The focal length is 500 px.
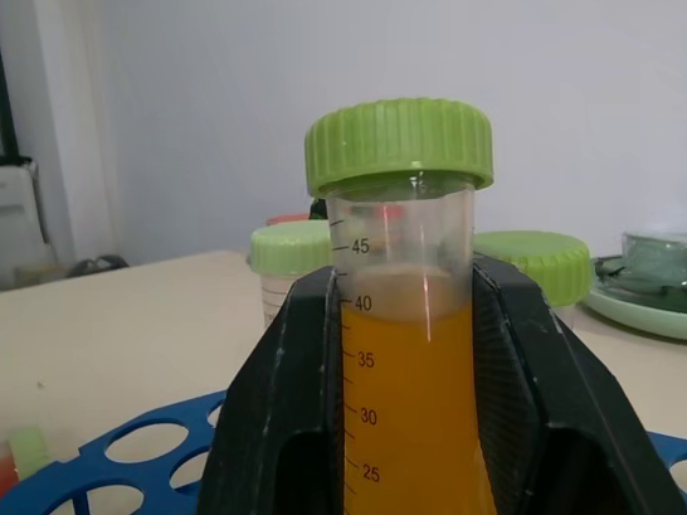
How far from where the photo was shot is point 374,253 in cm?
8.1

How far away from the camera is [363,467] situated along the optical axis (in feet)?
0.278

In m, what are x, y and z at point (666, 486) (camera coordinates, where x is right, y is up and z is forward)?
(0.036, -0.025, 0.055)

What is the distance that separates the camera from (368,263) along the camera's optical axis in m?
0.082

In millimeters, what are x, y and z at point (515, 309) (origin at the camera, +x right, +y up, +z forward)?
(25, -7, 71)

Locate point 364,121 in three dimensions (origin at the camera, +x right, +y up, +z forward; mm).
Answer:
(3, 20, 74)

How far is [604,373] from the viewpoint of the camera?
61 millimetres

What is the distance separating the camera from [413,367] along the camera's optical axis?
0.269ft

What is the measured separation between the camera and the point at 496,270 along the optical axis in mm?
83

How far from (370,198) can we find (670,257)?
1.276 feet

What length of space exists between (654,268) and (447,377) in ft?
1.257

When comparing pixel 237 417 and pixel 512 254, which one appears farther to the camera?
pixel 512 254

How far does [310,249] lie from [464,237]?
0.237 feet

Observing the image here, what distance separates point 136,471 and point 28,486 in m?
0.031

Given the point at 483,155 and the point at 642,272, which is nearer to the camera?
the point at 483,155

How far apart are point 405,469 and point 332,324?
0.096ft

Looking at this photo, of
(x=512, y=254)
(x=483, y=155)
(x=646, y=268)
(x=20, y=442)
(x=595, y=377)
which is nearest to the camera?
(x=595, y=377)

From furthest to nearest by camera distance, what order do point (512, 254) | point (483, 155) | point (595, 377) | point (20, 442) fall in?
point (20, 442), point (512, 254), point (483, 155), point (595, 377)

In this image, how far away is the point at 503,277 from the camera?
0.079 m

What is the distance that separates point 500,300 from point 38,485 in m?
0.153

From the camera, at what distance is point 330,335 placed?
72mm

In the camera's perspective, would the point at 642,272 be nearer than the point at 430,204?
No

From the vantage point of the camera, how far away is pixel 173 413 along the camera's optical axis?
0.192 m
